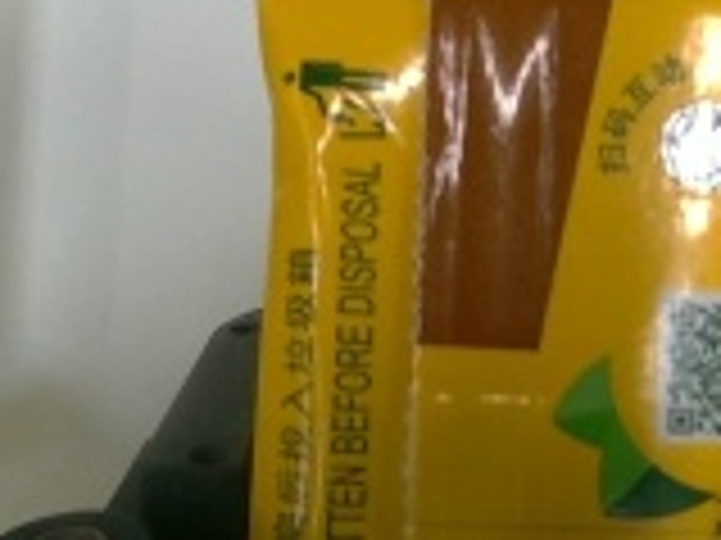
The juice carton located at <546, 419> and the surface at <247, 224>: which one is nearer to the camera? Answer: the juice carton located at <546, 419>
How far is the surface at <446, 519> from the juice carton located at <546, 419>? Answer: around 10 mm
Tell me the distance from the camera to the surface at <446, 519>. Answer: around 70 mm
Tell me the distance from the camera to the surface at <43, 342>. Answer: around 181 mm
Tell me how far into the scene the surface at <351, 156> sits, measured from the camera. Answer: around 74 mm
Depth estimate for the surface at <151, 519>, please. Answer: around 76 mm
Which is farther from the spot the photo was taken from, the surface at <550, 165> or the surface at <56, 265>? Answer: the surface at <56, 265>
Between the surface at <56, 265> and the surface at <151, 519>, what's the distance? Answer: around 114 mm
